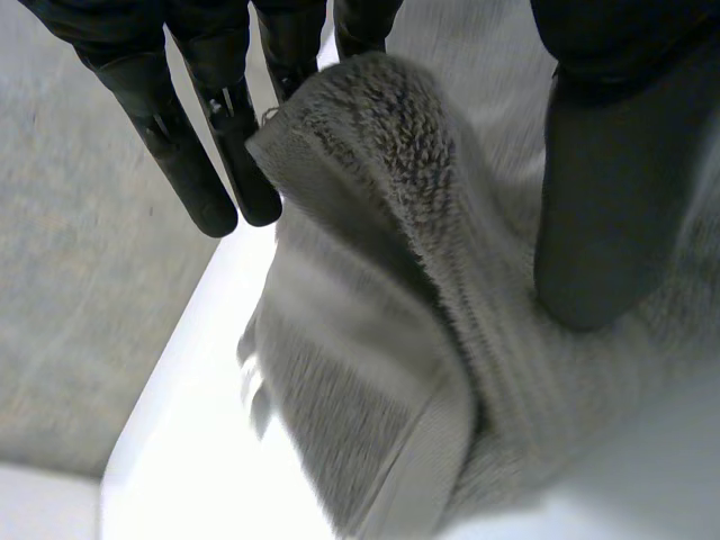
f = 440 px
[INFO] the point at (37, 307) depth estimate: 21 inches
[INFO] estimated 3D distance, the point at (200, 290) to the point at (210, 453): 12 inches
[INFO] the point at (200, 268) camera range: 25 inches
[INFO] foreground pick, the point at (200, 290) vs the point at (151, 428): The point at (151, 428)
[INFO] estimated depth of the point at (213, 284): 22 inches
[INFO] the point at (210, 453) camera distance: 13 inches
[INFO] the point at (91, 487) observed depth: 22 inches
